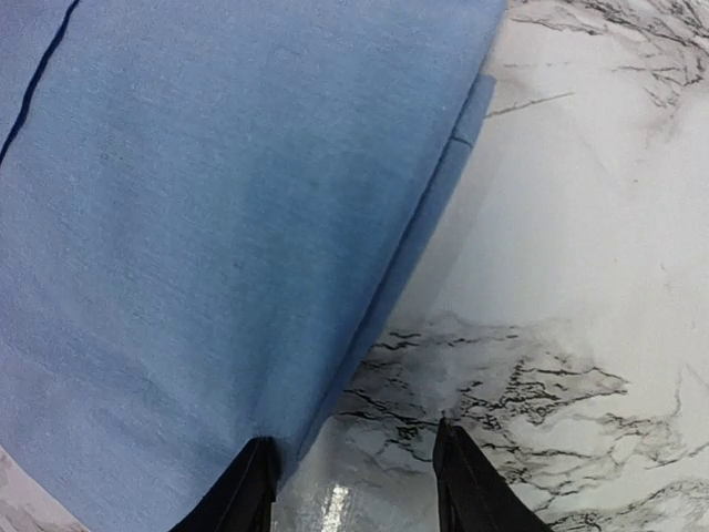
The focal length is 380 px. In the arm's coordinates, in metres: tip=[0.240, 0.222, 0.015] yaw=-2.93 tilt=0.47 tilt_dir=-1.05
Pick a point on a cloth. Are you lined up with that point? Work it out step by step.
Cloth: at (229, 172)
Spot straight below the gripper: (352, 446)
Error right in the picture ≈ -0.030 m
Error up in the picture ≈ 0.076 m
Picture right, in the arm's axes = (cos(yaw), sin(yaw)) = (cos(-2.93), sin(-2.93)) = (-0.978, -0.210)
Picture up, in the arm's axes = (-sin(yaw), cos(yaw)) = (0.210, -0.978)
Move = error right · picture right + error up · picture up = -0.030 · (-0.978, -0.210) + 0.076 · (0.210, -0.978) = (0.045, -0.068) m
New position = tip + move = (0.240, 0.222) + (0.045, -0.068) = (0.285, 0.154) m
Distance to move = √(0.045² + (-0.068)²) = 0.082 m
Lined up (within 0.02 m)? 0.082 ≥ 0.02, so no
